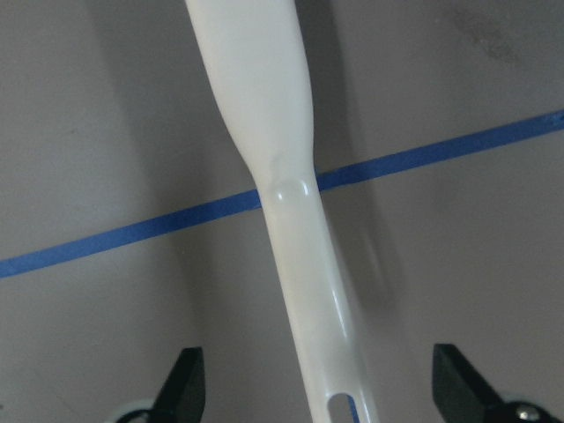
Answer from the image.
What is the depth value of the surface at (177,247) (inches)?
Approximately 9 in.

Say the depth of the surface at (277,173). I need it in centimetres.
Approximately 18 cm.

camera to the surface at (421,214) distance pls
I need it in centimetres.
Approximately 21 cm.

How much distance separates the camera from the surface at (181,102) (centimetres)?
Approximately 20 cm.

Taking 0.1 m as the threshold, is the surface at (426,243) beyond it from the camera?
Yes.

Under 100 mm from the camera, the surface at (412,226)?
No.

